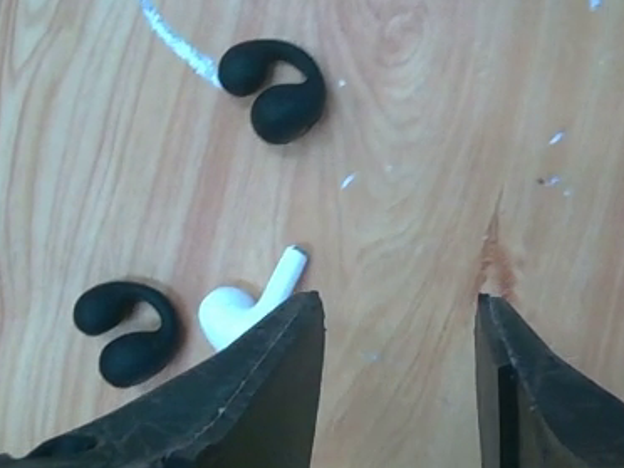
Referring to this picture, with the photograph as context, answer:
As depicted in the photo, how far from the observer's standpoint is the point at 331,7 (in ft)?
0.601

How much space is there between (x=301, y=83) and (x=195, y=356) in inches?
2.98

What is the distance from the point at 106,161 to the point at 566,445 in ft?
0.499

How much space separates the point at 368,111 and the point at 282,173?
27 millimetres

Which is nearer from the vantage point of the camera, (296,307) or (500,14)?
(296,307)

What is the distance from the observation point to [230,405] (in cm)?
9.3

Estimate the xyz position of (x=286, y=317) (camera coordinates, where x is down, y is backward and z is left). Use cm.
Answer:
(1.5, -13.3, 0.4)

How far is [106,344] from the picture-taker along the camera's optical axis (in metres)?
0.185

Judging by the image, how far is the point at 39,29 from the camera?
0.194 m

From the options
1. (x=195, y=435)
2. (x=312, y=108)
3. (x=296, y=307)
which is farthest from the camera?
(x=312, y=108)

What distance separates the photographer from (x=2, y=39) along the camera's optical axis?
0.195m

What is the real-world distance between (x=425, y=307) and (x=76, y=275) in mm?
91

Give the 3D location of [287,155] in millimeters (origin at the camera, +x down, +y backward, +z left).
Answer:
(-20, -187, 5)

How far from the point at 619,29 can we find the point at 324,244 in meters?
0.093

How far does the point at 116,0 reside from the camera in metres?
0.191

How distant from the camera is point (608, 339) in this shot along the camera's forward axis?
0.179 m

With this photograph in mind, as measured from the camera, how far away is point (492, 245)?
181 millimetres

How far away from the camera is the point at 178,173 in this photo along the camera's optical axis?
7.54 inches

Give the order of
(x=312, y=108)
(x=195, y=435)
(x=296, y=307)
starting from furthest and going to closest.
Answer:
(x=312, y=108), (x=296, y=307), (x=195, y=435)

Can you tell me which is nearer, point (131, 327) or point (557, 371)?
point (557, 371)

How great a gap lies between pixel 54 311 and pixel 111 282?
20 millimetres

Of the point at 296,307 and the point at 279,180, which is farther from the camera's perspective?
the point at 279,180

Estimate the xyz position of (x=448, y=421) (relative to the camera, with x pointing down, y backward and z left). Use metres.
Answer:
(0.049, -0.186, -0.036)
